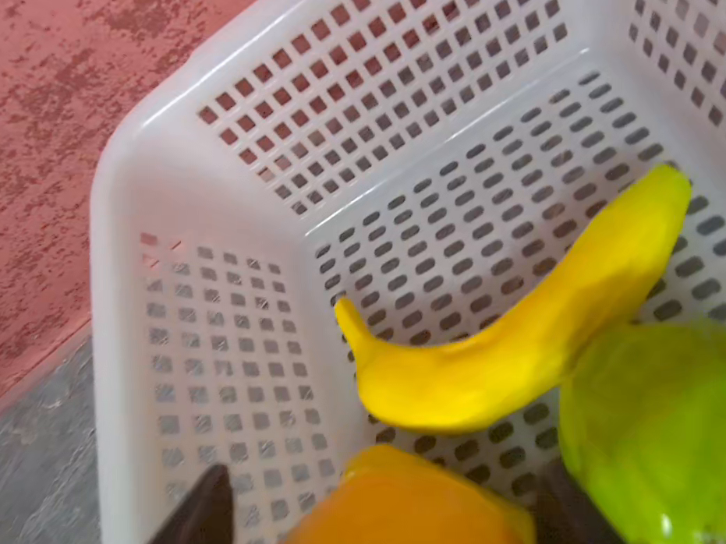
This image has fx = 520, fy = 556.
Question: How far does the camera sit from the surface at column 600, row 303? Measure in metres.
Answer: 0.187 m

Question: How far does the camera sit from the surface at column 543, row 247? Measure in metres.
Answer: 0.235 m

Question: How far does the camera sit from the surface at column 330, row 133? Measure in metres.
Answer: 0.256 m

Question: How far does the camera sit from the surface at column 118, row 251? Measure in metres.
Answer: 0.213 m

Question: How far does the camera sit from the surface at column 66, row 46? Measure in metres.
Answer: 0.241 m

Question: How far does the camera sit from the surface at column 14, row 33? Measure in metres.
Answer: 0.227 m

